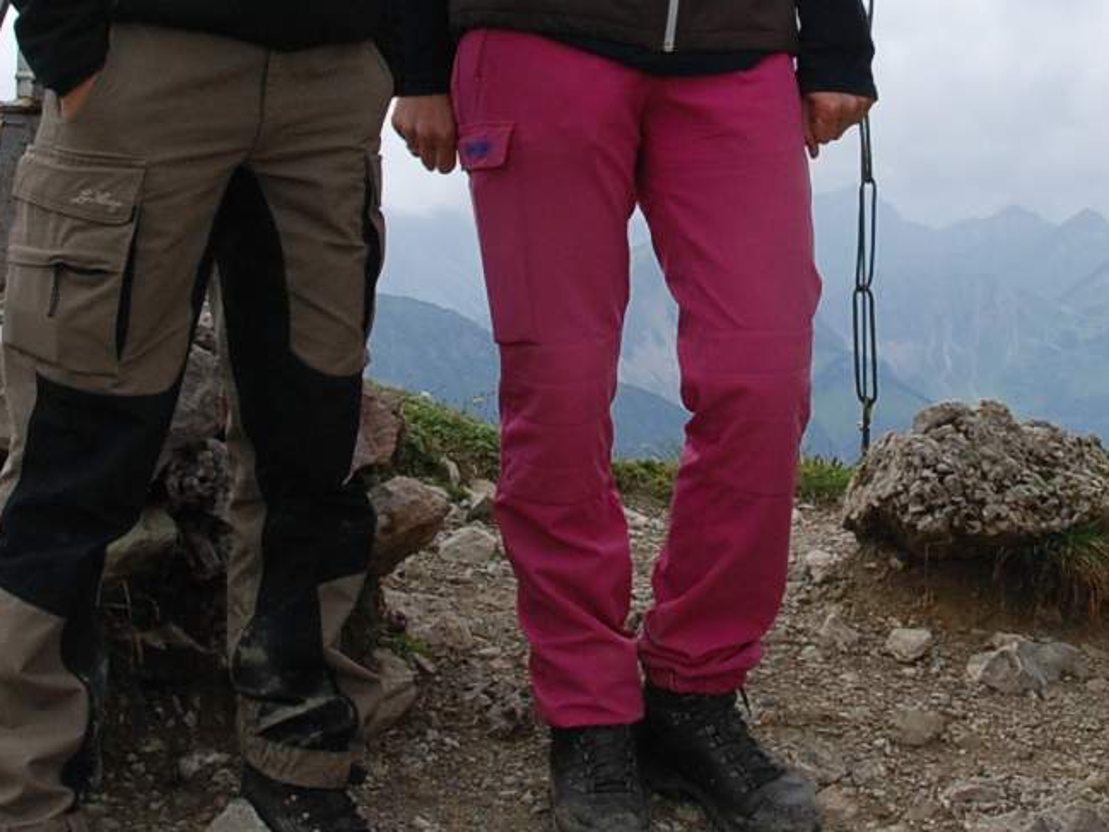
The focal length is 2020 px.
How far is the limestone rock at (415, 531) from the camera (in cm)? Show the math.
Endpoints: (394, 476), (393, 573)
Actual size ≈ 22.3 cm
Size in the image = √((394 - 393)² + (573 - 476)²) = 97 px
Distance = focal length · actual size / size in the image = 2020 · 22.3 / 97 = 464.4 cm
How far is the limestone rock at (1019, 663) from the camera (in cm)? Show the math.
Endpoints: (966, 666), (1086, 666)
Actual size ≈ 30.4 cm
Size in the image = 1086 - 966 = 120 px
Distance = focal length · actual size / size in the image = 2020 · 30.4 / 120 = 511.7 cm
